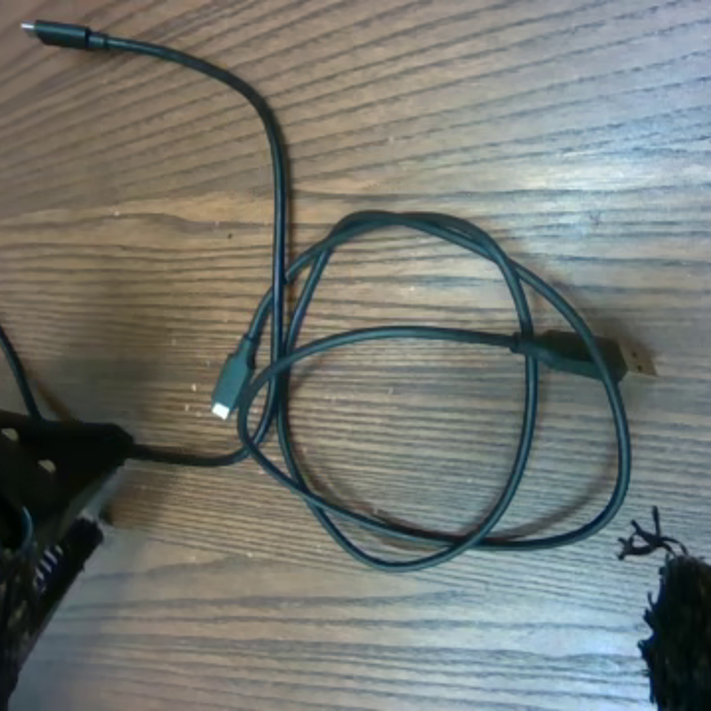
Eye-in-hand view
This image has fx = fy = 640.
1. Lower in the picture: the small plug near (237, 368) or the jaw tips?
the jaw tips
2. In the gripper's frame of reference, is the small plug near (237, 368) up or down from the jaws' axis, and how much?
4.9 centimeters down
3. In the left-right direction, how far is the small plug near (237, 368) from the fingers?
4.8 centimeters to the left
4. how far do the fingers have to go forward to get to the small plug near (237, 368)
17.4 centimeters
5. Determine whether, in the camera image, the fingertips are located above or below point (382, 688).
above
